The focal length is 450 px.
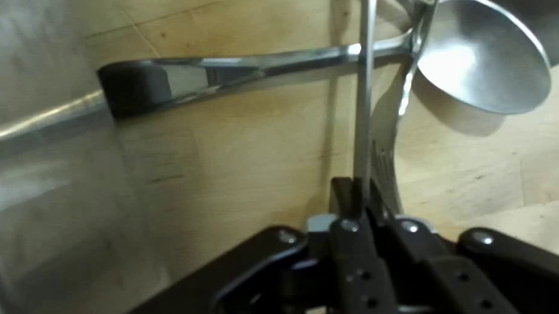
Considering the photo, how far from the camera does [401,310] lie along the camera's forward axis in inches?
3.77

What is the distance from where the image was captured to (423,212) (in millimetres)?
202

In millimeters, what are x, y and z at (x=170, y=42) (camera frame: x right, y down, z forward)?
(-45, -47, 182)

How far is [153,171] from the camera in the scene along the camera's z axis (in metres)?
0.200

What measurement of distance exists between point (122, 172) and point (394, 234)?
0.082m

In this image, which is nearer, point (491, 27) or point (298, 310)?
point (298, 310)

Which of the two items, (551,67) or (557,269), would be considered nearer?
(557,269)

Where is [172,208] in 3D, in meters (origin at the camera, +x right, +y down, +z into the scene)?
(-0.049, 0.024, 0.205)

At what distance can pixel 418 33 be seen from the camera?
172 millimetres

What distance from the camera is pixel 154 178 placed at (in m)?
0.201

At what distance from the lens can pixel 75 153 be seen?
110 millimetres

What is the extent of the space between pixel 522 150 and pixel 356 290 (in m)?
0.137

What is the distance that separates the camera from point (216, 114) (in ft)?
0.627

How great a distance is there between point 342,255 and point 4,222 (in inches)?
2.80

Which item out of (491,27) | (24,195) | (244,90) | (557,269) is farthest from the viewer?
(244,90)

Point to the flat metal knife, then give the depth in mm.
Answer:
(366, 62), 167 mm

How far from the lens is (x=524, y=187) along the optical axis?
198mm

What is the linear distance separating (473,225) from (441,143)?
43 mm

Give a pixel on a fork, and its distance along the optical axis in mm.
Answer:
[387, 165], 195 mm
